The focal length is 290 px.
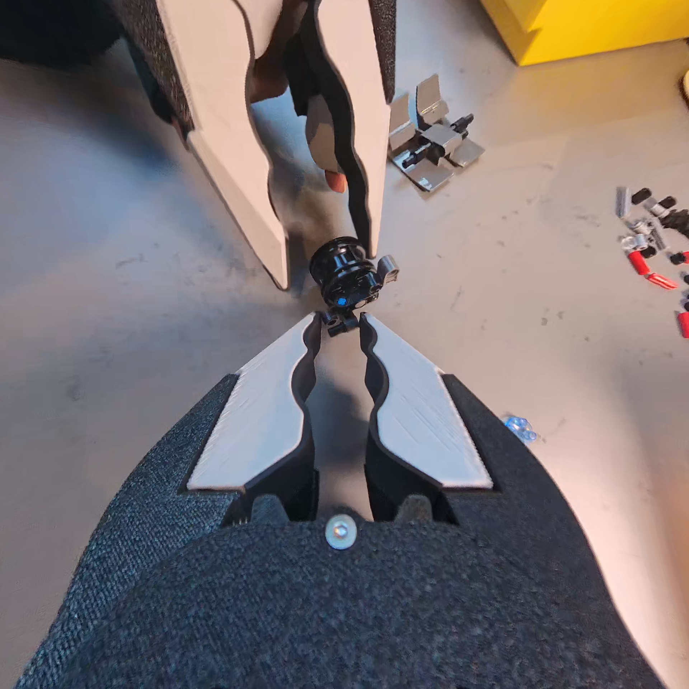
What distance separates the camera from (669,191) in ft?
0.679

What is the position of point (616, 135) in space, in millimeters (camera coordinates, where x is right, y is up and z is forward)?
(203, 156, 215)

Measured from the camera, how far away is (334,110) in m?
0.126

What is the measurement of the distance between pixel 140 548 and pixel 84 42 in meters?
0.285

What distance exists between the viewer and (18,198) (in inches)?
6.24

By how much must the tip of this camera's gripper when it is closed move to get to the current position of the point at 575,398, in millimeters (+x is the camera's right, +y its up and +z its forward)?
(130, -45, 11)

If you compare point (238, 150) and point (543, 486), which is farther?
point (238, 150)

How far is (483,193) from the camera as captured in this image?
0.191 metres

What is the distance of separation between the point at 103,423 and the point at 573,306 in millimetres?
265

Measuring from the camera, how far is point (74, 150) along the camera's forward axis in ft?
0.553

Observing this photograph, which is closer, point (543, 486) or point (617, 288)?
point (543, 486)

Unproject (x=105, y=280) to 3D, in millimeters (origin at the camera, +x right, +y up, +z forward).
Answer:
(-127, 34, 153)

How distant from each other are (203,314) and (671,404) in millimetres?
271

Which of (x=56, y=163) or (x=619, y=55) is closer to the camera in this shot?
(x=56, y=163)

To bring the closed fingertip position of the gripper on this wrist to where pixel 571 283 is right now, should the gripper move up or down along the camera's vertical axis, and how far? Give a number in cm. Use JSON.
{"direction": "up", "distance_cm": 2.4}

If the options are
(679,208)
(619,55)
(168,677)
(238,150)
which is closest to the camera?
(168,677)

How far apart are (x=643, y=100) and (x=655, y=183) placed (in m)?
0.079

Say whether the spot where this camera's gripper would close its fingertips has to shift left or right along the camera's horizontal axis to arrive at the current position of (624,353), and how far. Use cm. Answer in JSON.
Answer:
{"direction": "right", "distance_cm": 16.7}

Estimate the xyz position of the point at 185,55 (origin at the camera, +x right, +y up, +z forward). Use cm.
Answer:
(-4.9, 8.9, 8.9)

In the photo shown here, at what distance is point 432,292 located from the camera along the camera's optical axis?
0.559 feet

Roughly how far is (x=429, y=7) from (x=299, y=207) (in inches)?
8.36

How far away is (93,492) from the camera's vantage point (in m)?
0.130

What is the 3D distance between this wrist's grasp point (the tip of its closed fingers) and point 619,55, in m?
0.328

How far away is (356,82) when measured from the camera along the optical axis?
0.381 feet

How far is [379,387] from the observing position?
100 mm

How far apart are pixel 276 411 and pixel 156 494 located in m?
0.031

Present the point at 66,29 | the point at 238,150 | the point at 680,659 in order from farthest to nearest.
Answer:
the point at 66,29
the point at 680,659
the point at 238,150
